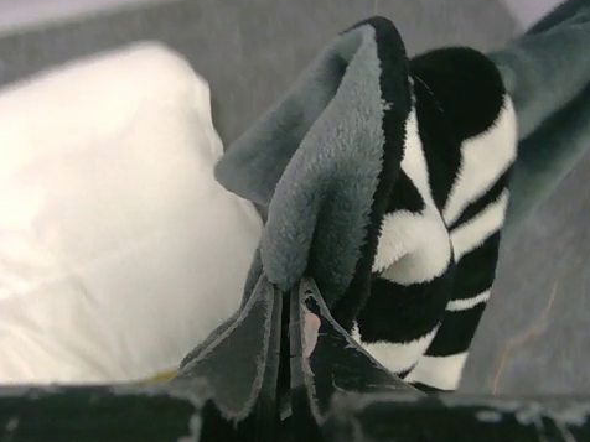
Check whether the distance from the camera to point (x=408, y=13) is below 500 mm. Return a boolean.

false

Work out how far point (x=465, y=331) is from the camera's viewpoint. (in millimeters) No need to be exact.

270 mm

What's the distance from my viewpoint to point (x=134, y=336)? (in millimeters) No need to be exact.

461 mm

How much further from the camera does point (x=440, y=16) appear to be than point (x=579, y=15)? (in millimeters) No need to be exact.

470 mm

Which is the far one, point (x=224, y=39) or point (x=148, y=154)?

point (x=224, y=39)

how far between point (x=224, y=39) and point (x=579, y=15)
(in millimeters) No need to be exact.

488 mm

